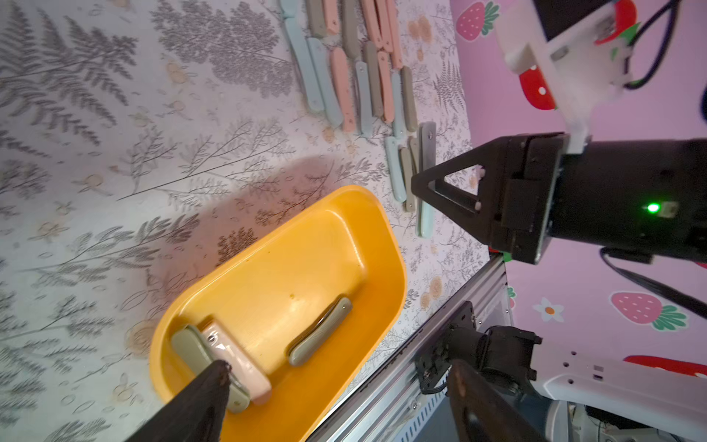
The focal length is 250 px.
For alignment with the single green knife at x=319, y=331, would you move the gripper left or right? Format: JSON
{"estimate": "left"}
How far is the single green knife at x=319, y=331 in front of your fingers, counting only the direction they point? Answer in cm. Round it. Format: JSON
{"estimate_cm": 15}
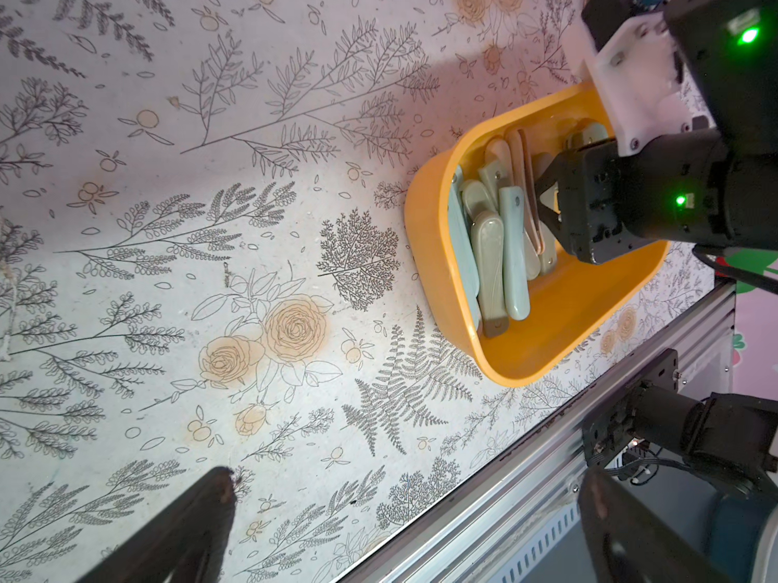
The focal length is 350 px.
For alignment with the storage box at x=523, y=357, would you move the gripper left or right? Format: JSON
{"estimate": "right"}
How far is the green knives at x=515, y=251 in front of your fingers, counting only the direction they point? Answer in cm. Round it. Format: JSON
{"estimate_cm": 18}
